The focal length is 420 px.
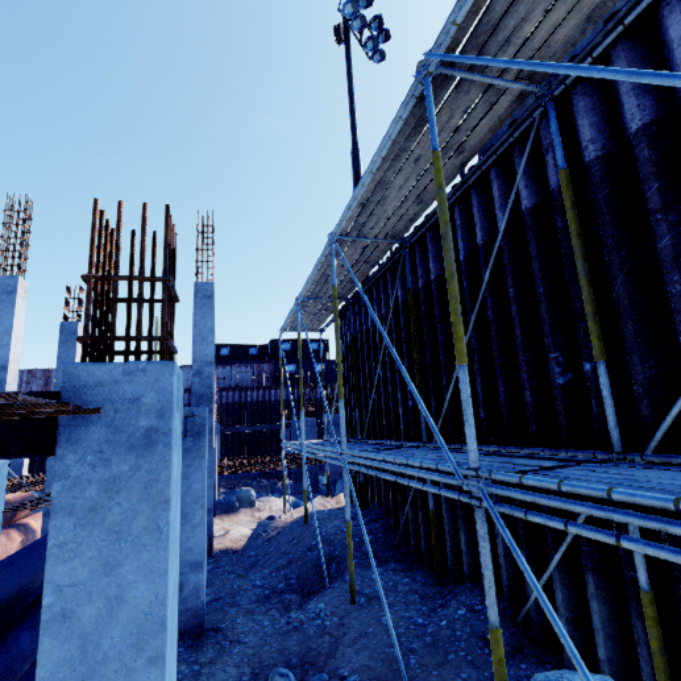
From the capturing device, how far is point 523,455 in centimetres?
468

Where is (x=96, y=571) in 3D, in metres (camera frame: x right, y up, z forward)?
(-1.32, -1.25, 2.39)

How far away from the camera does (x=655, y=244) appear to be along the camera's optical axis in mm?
3548

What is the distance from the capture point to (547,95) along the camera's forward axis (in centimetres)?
448

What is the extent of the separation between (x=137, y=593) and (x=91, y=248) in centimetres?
208

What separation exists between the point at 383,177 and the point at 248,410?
1277 inches

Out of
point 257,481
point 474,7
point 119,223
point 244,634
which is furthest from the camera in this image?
point 257,481

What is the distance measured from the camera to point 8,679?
5212mm

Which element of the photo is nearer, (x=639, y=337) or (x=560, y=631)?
(x=560, y=631)

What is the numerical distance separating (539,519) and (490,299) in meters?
3.67

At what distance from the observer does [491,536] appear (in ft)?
19.8

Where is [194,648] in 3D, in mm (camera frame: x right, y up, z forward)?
(-2124, -4501, 6421)

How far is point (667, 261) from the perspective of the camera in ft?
11.2

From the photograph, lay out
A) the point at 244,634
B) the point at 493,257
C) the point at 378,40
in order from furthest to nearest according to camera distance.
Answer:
the point at 378,40
the point at 244,634
the point at 493,257

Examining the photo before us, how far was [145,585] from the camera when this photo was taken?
2.43m

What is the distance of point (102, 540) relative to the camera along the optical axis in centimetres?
242

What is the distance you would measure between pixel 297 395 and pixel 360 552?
29.1 m

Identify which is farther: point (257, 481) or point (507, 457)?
point (257, 481)

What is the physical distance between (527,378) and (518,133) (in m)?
3.00

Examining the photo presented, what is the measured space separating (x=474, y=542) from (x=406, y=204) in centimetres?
544

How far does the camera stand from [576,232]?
415 centimetres

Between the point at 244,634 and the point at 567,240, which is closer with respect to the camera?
the point at 567,240

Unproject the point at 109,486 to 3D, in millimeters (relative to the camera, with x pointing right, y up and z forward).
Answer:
(-1305, -826, 2480)
